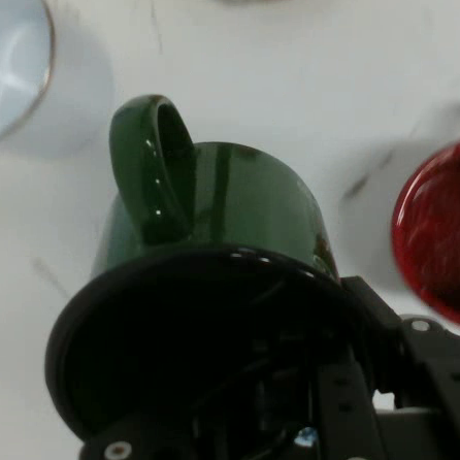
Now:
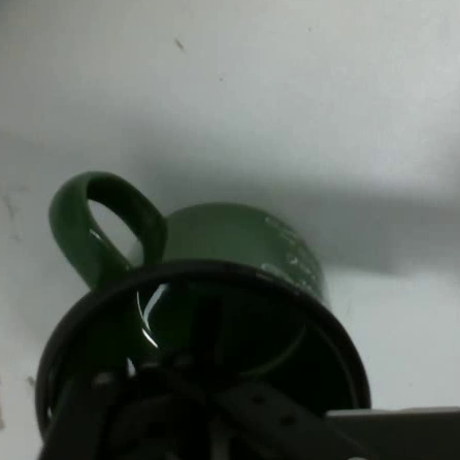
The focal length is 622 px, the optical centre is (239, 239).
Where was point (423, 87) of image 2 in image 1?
[309, 161]
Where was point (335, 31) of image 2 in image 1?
[262, 135]
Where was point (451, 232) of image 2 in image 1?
[333, 242]
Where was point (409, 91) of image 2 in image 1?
[302, 163]
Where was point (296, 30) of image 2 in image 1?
[242, 135]
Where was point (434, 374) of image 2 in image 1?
hidden
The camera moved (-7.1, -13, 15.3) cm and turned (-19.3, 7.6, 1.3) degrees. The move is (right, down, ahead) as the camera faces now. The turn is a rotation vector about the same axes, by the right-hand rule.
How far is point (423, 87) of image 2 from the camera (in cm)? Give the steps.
Match in image 1: (309, 161)
Lens distortion: small
Without the rotation = (309, 161) rotated by (19.3, -7.6, -1.3) degrees = (224, -70)
Disparity in x = 224 - 423 = -199 px
Pixels from centre = 224 - 239 = -15 px
Depth = (focal length * move right - pixels from centre * move ahead) / disparity = (622 * (-7.1) - (-15) * 15.3) / (-199) = (-4416.2 - (-229.5)) / (-199) = -4186.7 / (-199) = 21.0 cm
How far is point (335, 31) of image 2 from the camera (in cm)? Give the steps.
Match in image 1: (262, 135)
Lens distortion: small
Without the rotation = (262, 135) rotated by (19.3, -7.6, -1.3) degrees = (171, -104)
Disparity in x = 171 - 335 = -164 px
Pixels from centre = 171 - 239 = -68 px
Depth = (focal length * move right - pixels from centre * move ahead) / disparity = (622 * (-7.1) - (-68) * 15.3) / (-164) = (-4416.2 - (-1040.4)) / (-164) = -3375.8 / (-164) = 20.6 cm
